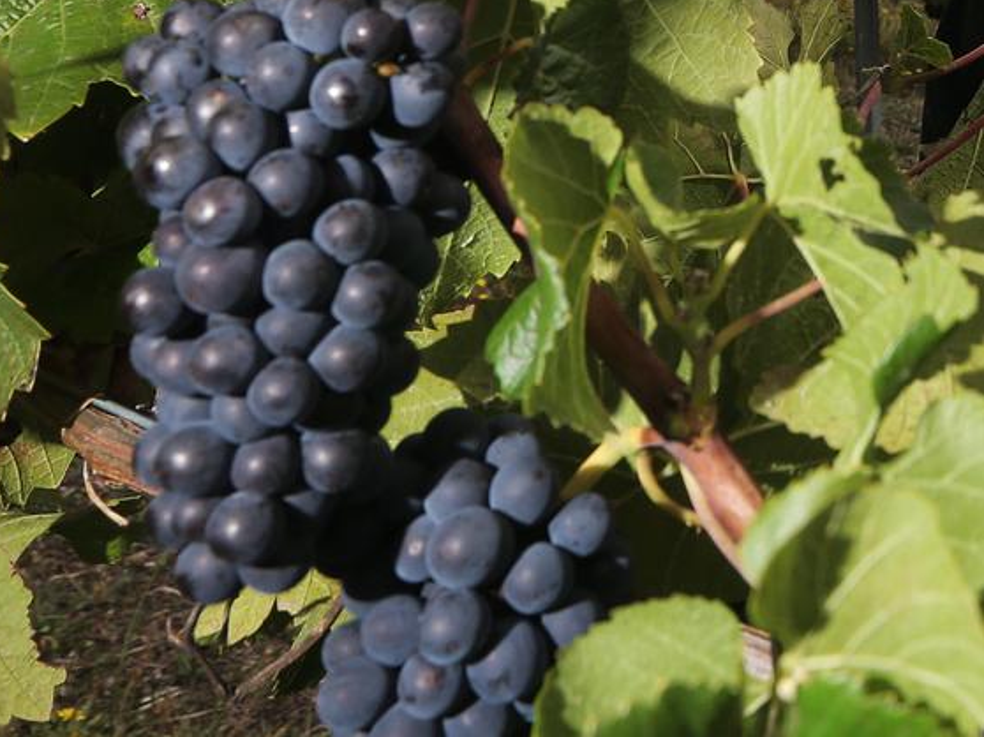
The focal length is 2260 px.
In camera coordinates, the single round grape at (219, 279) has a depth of 39.6 centimetres.
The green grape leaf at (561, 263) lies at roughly 39.8 centimetres from the camera.
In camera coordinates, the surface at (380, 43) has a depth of 40.1 centimetres.
